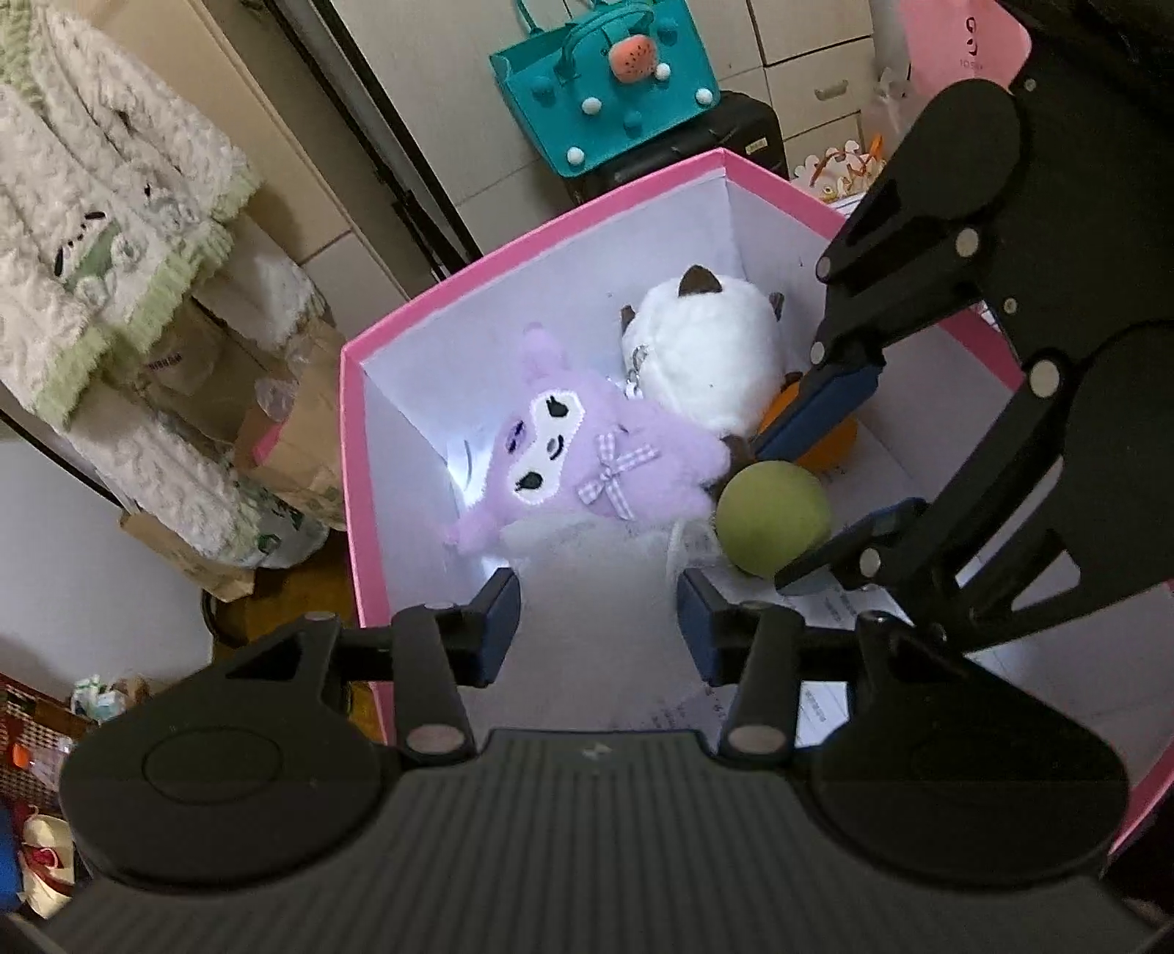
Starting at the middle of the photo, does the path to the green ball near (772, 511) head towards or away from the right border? towards
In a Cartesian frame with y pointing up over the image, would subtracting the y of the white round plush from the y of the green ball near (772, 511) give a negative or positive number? negative
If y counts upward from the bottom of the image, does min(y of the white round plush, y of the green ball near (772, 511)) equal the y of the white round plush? no
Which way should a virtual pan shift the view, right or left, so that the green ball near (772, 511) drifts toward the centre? right
